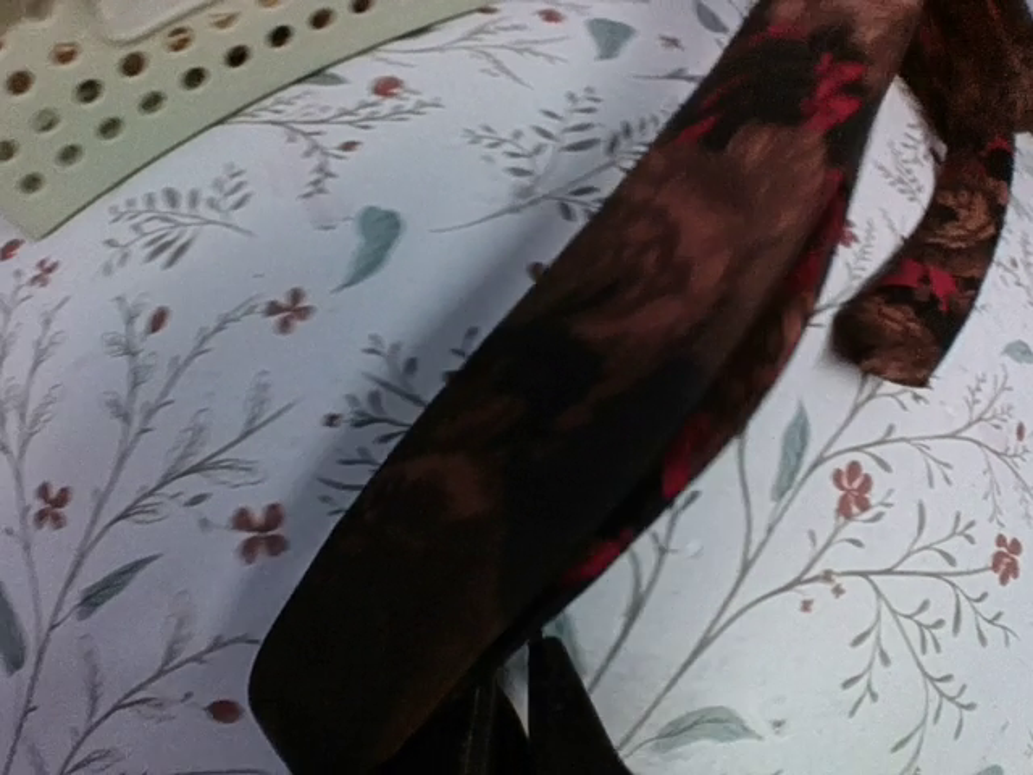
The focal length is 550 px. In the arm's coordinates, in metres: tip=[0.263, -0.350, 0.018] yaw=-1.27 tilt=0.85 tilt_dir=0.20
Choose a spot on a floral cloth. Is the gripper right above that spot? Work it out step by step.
Floral cloth: pixel (223, 343)
Spot straight below the gripper: (507, 652)
Error right in the picture ≈ -0.071 m
Error up in the picture ≈ 0.069 m
Picture right, in the arm's axes = (cos(yaw), sin(yaw)) = (cos(-1.27), sin(-1.27)) = (0.296, -0.955)
Picture up, in the arm's axes = (-sin(yaw), cos(yaw)) = (0.955, 0.296)
Move = error right · picture right + error up · picture up = -0.071 · (0.296, -0.955) + 0.069 · (0.955, 0.296) = (0.045, 0.088) m
Target = tip + move = (0.263, -0.350) + (0.045, 0.088) = (0.308, -0.262) m
Length of the move = √(0.045² + 0.088²) = 0.099 m
Lined up (within 0.02 m)? 0.099 ≥ 0.02, so no
